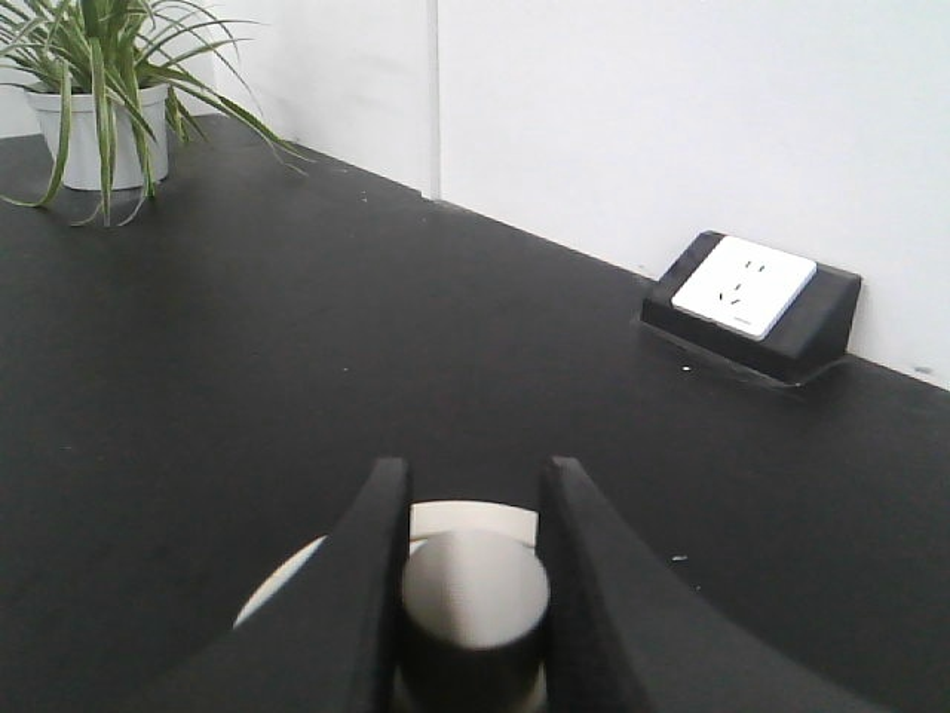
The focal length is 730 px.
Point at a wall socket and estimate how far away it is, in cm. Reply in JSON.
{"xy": [747, 282], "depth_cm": 63.1}
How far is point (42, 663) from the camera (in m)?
0.337
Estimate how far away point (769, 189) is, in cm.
63.9
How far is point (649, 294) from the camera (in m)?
0.663
